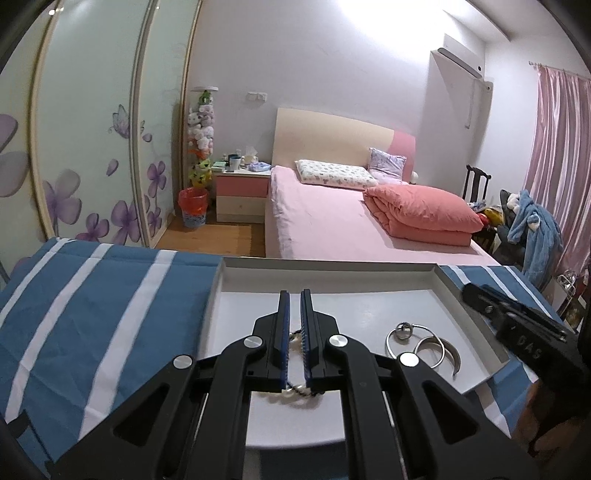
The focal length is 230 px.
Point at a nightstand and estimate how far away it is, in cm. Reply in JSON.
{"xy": [241, 190], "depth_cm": 180.5}
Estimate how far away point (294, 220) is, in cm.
115.7
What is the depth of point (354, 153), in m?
2.023
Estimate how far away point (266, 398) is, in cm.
15.5
